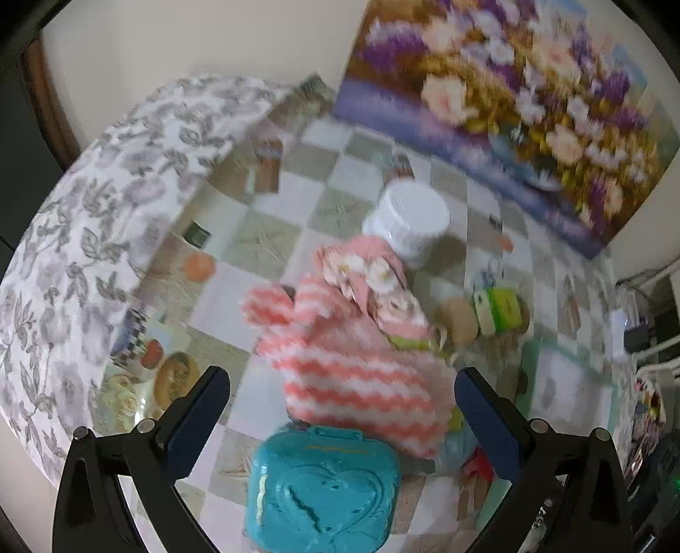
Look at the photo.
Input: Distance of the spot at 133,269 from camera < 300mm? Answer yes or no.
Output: yes
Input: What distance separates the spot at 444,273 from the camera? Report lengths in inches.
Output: 11.1in
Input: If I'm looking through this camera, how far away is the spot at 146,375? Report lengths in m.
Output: 0.172m
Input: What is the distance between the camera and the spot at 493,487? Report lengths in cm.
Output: 18.1cm
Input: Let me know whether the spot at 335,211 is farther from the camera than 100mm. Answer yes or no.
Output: yes
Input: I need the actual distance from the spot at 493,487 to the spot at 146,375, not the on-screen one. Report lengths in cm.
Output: 35.8cm
